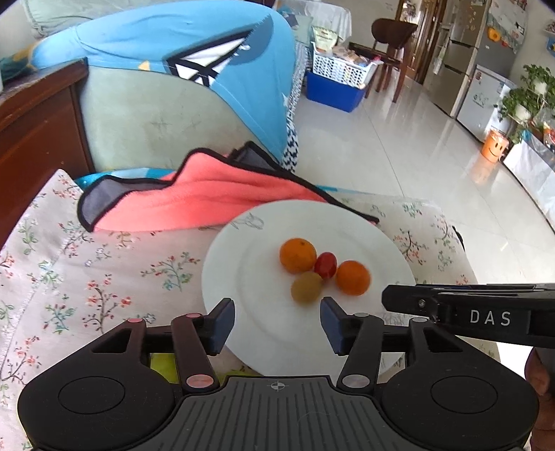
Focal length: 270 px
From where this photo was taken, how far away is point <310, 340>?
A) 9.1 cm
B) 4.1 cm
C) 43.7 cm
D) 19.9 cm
D
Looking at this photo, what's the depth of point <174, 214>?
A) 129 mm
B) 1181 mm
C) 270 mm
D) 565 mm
C
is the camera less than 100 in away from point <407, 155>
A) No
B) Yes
B
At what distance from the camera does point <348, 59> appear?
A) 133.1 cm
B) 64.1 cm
A
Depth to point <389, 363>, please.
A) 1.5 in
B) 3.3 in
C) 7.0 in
C
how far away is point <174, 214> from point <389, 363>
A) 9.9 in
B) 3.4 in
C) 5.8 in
A
